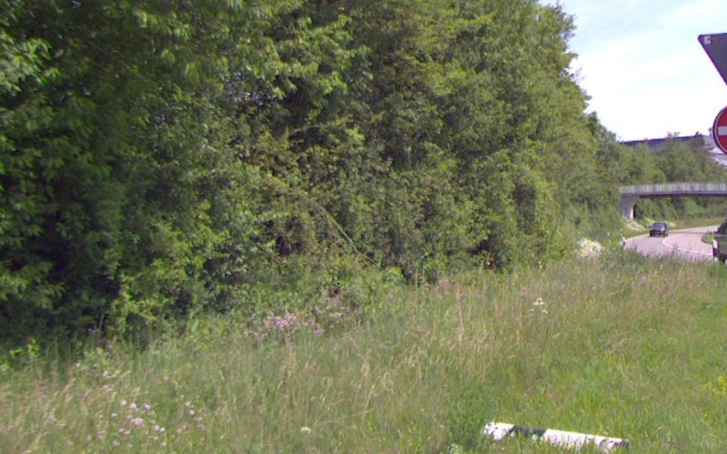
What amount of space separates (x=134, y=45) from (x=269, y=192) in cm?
431

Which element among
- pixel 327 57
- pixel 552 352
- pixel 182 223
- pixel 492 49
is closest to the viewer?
pixel 552 352

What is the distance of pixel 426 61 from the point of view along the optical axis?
21.5 m

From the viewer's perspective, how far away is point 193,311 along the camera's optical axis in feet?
36.4

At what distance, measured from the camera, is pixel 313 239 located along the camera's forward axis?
17.5 metres

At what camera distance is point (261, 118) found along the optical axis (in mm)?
18650

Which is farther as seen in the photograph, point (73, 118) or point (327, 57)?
point (327, 57)

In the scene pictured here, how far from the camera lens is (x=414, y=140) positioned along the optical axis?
19230mm

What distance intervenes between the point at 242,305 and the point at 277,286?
198cm

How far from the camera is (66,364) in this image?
956 centimetres

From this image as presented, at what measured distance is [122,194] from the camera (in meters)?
10.3

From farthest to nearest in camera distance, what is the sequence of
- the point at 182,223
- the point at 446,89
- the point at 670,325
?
the point at 446,89 > the point at 182,223 > the point at 670,325

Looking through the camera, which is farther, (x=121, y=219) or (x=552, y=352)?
(x=121, y=219)

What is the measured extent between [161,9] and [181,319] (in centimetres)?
405

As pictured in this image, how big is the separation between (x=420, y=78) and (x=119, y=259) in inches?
387

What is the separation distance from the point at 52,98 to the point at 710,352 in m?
7.92

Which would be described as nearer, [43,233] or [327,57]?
[43,233]

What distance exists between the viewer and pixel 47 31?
34.1 ft

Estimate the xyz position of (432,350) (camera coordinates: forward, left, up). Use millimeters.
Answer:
(8177, -667, -1123)

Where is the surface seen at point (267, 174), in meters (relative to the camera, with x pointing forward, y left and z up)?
(13.75, 1.46, 0.79)

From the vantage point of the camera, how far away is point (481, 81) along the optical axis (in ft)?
74.1

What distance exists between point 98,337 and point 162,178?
8.91 ft

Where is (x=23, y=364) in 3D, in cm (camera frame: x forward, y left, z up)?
(927, 345, -135)
